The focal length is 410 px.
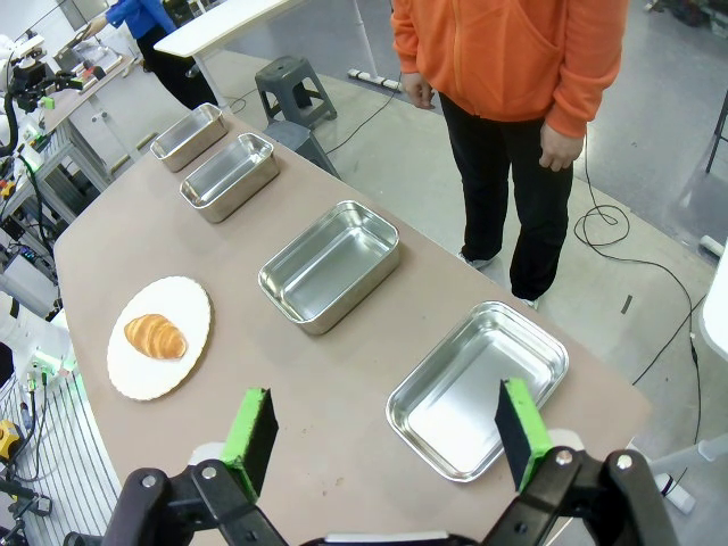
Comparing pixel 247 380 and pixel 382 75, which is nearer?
pixel 247 380

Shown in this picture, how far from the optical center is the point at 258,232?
684mm

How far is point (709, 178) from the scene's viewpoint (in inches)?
55.84

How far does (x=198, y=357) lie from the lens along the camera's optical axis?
1.889ft

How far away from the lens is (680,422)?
1002mm

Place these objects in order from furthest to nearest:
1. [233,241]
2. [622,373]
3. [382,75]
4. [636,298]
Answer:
[382,75] → [636,298] → [622,373] → [233,241]

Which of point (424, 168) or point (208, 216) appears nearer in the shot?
point (208, 216)

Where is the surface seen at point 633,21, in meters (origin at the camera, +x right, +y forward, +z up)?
(2.102, 2.237, 2.042)

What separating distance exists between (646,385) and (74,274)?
1.686 metres

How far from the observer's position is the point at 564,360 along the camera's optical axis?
0.391 meters

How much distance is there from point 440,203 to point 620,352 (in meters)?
0.991

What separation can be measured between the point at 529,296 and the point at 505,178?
1.391 feet

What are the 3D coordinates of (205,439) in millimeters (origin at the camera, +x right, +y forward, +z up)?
(-217, 502, -215)

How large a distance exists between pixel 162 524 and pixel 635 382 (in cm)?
143.8

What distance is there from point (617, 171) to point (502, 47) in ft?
4.532

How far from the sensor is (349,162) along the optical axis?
6.866 ft

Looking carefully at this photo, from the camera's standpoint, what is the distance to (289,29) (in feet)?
11.102

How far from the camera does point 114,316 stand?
0.676 meters

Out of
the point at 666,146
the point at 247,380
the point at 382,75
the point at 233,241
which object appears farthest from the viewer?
the point at 382,75

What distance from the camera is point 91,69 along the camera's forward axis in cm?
180.7

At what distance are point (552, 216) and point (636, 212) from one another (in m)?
0.795

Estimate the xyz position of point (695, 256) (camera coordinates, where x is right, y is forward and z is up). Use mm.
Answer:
(1334, 1268, 103)
